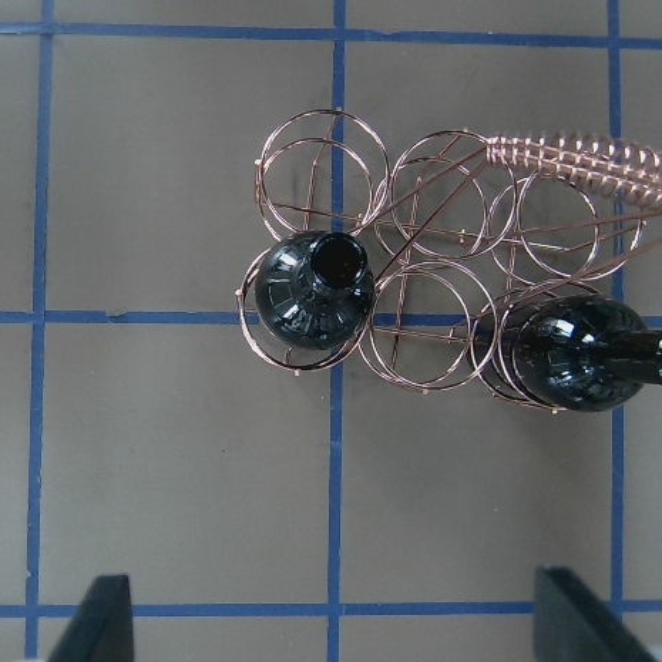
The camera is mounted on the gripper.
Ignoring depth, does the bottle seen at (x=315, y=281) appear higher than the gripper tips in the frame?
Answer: Yes
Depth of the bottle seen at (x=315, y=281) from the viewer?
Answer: 11 inches
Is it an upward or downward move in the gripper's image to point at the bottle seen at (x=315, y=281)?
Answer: Up
